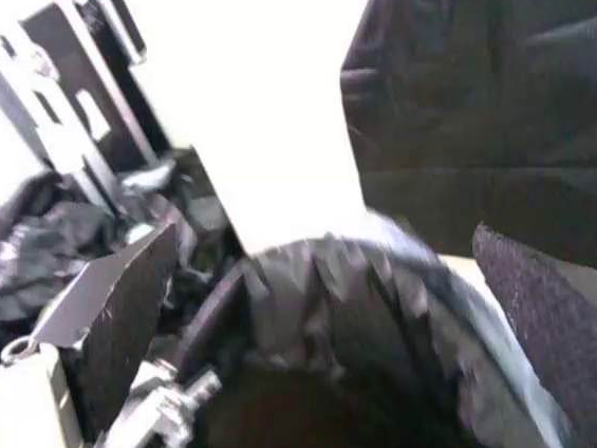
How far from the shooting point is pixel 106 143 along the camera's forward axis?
1079 mm

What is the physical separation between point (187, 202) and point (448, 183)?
678 mm

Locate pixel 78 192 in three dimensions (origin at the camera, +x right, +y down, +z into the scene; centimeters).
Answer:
(-70.9, -7.6, 107.1)

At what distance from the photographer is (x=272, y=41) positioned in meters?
0.534

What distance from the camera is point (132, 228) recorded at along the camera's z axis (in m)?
0.912

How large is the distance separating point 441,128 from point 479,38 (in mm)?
92

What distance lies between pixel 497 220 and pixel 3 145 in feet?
5.700

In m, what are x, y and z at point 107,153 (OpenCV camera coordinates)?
(-0.621, -0.171, 1.083)

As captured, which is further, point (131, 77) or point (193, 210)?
point (131, 77)

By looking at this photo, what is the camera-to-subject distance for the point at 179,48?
25.99 inches

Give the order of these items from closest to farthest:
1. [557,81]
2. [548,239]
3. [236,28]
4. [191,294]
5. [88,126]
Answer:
[557,81], [548,239], [236,28], [191,294], [88,126]

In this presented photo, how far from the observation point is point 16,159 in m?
1.380

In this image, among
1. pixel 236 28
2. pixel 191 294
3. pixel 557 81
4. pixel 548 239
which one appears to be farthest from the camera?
pixel 191 294

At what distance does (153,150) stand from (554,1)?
1142 millimetres

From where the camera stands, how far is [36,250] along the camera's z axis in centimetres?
92.5

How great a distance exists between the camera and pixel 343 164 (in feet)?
1.928

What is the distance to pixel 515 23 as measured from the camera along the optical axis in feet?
1.113

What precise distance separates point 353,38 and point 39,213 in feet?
3.475

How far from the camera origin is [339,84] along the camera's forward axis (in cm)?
49.2

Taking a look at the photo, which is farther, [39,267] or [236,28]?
[39,267]

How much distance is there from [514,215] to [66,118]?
3.749ft

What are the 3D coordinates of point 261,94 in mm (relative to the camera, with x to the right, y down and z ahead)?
(-67, -172, 607)

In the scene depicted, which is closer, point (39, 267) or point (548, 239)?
point (548, 239)
